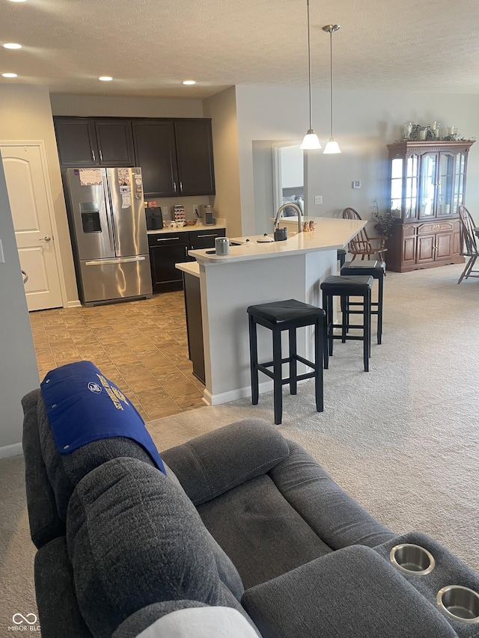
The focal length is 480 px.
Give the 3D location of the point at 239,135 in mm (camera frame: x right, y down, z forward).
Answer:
(-5, -2401, 6273)

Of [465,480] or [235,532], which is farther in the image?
[465,480]

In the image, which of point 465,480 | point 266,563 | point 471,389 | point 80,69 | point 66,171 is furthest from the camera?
point 66,171

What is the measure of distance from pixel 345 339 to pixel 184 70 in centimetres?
345

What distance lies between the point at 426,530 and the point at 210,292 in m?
1.85

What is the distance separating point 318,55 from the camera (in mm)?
4848

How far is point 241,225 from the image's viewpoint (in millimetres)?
6594

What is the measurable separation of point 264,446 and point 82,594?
41.0 inches

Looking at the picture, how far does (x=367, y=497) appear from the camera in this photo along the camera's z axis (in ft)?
7.41

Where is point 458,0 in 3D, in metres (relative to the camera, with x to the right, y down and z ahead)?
(1.57, -2.28, 3.45)

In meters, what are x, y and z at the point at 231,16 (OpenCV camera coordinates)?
(-0.06, -2.23, 3.55)

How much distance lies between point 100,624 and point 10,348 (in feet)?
7.67

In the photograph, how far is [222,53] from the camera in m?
4.55

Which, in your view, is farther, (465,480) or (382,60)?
(382,60)

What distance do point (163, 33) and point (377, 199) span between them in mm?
4564

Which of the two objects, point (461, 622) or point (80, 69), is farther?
point (80, 69)

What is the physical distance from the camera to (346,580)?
1035 mm

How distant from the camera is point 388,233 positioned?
735cm

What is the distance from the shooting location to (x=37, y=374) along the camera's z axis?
2.85m

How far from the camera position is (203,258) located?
307cm

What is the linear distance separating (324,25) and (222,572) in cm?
416

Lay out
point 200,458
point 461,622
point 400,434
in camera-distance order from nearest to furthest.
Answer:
1. point 461,622
2. point 200,458
3. point 400,434

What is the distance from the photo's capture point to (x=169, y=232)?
266 inches
